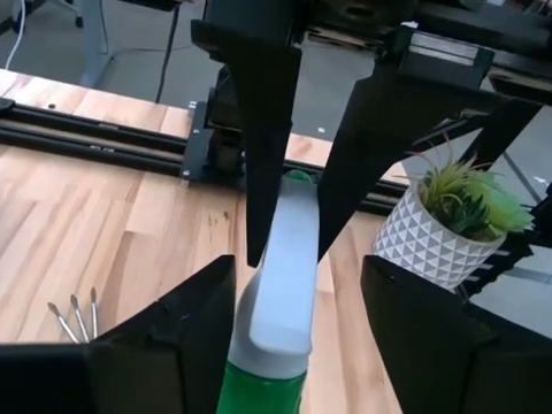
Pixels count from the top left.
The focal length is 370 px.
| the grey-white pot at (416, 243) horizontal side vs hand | Right |
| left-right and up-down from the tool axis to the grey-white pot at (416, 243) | Right 17.7 centimeters, down 14.3 centimeters |
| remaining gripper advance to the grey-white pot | 33.0 centimeters |
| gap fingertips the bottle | 3.1 centimeters |
